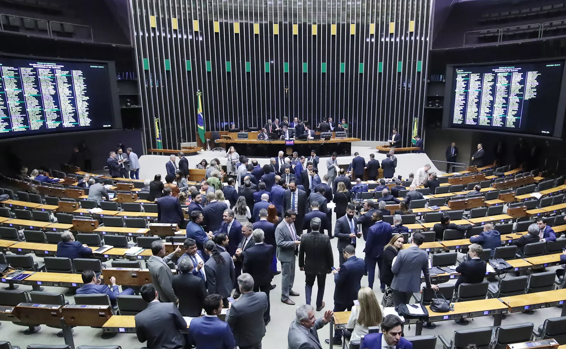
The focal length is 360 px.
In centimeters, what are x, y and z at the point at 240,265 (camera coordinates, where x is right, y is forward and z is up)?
(-60, 529, -132)

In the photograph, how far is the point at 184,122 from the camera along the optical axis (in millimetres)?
16472

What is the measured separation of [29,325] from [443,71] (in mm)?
15950

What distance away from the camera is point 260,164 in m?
13.0

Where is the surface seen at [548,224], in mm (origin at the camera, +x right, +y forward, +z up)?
(5483, 7124, -1040)

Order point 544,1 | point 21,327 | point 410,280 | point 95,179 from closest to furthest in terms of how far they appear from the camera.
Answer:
1. point 410,280
2. point 21,327
3. point 95,179
4. point 544,1

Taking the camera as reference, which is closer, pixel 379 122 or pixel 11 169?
pixel 11 169

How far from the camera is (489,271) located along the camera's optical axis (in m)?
4.83

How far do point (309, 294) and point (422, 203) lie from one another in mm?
4090

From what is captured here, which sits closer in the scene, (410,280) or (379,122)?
(410,280)

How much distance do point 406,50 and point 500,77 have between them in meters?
5.24

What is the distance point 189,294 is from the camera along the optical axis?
380cm

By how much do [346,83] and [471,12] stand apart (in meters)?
6.35

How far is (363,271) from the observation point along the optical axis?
4.00 m

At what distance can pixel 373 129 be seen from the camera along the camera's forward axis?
56.4ft

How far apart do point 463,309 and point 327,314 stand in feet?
6.90

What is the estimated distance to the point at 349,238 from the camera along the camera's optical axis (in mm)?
5148

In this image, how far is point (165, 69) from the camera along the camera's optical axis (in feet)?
52.1

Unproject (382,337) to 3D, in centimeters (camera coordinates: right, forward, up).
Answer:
(75, 269, -123)

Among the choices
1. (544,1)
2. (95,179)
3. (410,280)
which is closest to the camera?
(410,280)

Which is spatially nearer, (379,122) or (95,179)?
(95,179)

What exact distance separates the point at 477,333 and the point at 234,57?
50.5ft

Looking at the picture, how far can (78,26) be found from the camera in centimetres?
1408
